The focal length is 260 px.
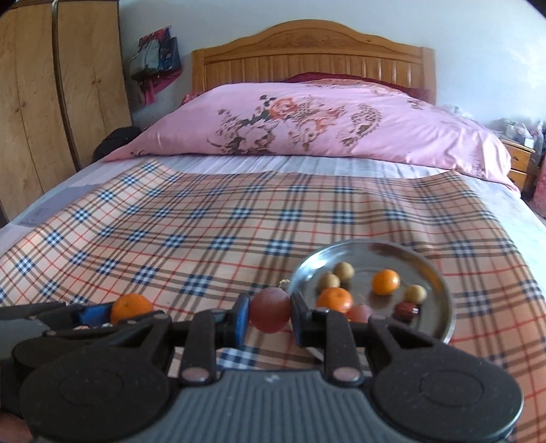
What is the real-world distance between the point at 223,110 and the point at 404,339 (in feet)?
3.059

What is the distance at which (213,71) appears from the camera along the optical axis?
187.9cm

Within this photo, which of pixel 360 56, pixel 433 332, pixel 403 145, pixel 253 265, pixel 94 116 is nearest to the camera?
pixel 433 332

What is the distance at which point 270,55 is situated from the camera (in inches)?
67.70

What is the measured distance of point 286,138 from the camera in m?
0.817

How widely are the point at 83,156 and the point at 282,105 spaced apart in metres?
1.789

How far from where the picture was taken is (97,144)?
1.784 m

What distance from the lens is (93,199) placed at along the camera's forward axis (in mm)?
560

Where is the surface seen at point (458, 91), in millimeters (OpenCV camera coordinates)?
(1438, -1054, 1434)

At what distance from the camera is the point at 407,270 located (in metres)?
0.322

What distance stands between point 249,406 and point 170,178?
80.6 cm

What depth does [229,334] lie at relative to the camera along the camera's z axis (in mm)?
89

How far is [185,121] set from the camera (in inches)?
34.82

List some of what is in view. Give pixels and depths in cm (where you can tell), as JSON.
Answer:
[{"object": "wooden wardrobe", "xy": [49, 101]}, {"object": "wooden headboard", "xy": [311, 57], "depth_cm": 165.3}, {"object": "reddish-brown round fruit", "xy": [271, 309], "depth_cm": 12.7}, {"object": "metal plate", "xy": [441, 287], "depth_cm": 27.0}]

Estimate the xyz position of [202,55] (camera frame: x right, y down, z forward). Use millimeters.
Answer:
(-600, -1434, 1820)

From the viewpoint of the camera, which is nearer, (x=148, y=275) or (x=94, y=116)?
(x=148, y=275)

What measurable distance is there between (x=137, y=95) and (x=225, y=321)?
2787 mm

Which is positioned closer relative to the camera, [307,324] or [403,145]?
[307,324]
